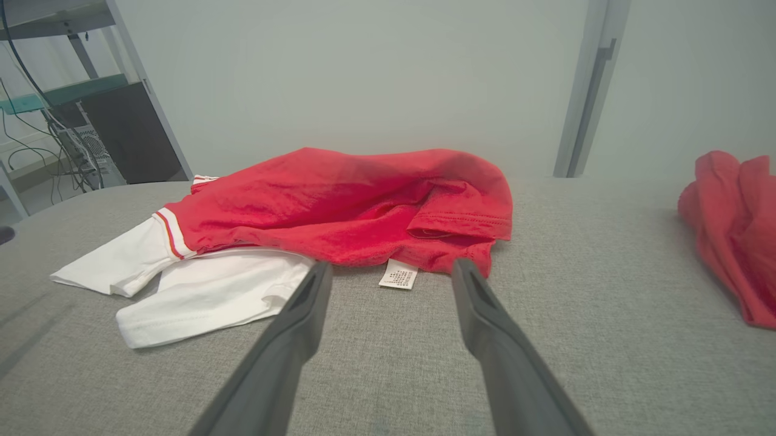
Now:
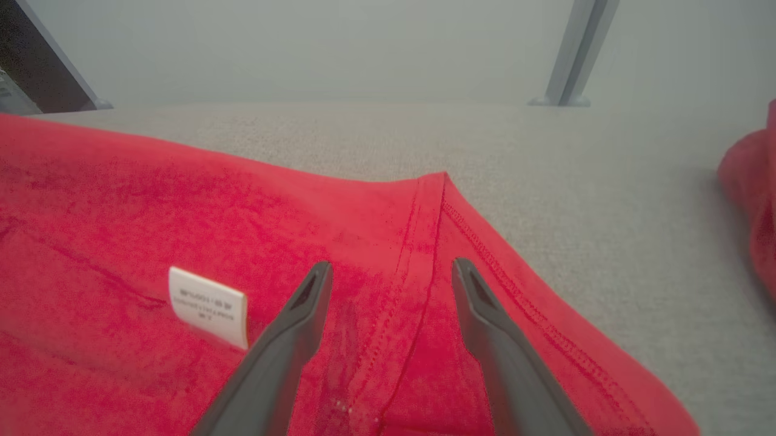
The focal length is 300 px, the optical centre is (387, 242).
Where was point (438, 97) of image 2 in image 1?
hidden
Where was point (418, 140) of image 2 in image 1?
hidden
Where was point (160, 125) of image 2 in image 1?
hidden
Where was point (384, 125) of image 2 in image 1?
hidden
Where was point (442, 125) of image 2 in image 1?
hidden
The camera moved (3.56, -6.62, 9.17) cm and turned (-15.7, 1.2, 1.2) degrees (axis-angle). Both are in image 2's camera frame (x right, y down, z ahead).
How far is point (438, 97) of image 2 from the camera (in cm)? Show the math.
Same point in image 1: hidden, so can't triangulate
Estimated depth ≈ 49.1 cm
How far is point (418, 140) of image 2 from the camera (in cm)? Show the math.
Same point in image 1: hidden, so can't triangulate
Estimated depth ≈ 23.3 cm
